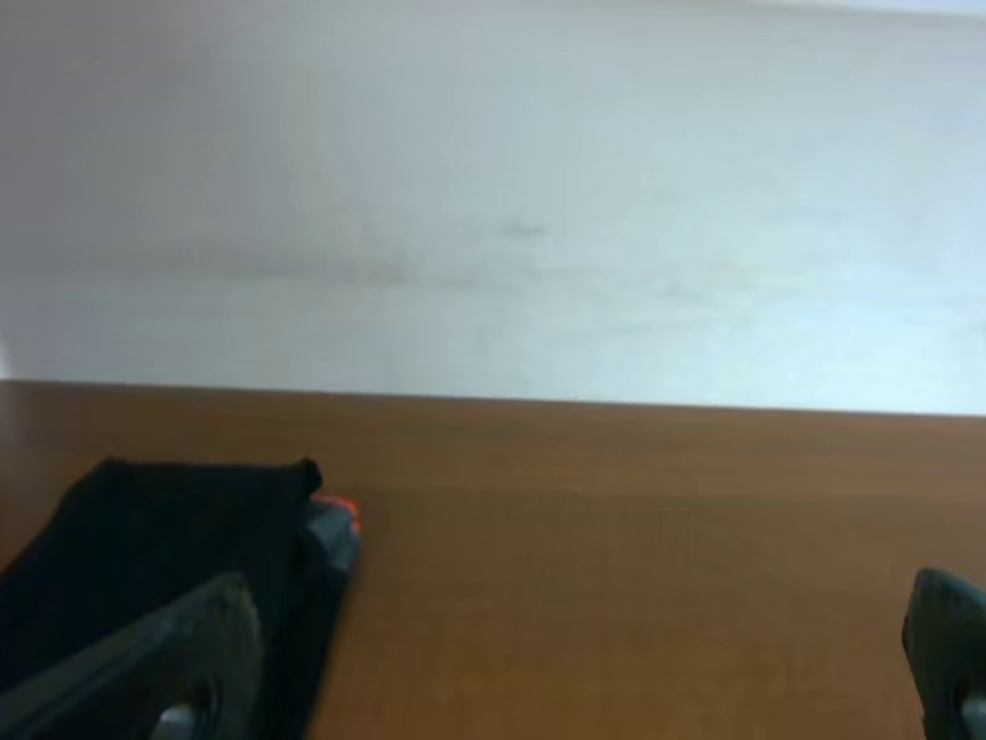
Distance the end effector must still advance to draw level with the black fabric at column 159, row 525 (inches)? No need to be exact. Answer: Looks like 9 in.
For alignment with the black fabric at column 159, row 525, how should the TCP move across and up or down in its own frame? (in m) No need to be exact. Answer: Move the gripper 0.26 m to the left and 0.18 m down.
